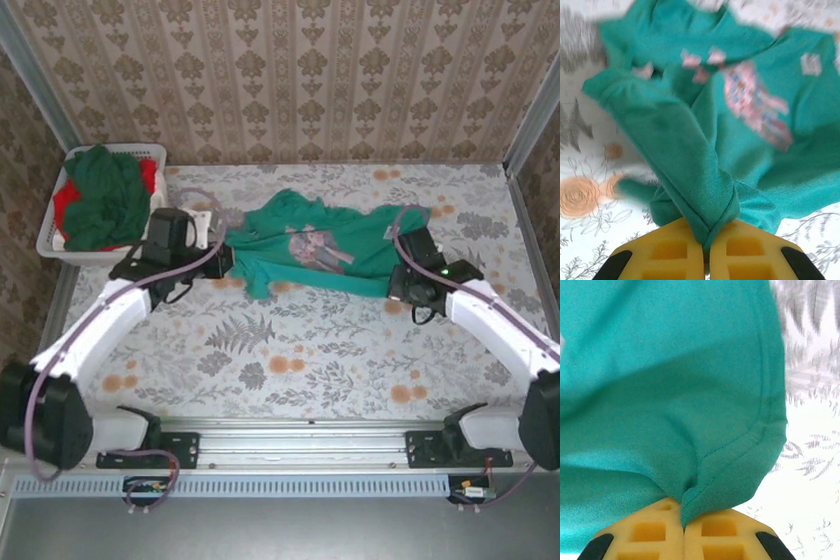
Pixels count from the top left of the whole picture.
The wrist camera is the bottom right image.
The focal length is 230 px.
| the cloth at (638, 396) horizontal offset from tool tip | 0.038 metres left |
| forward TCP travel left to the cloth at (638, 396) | 0.122 metres |
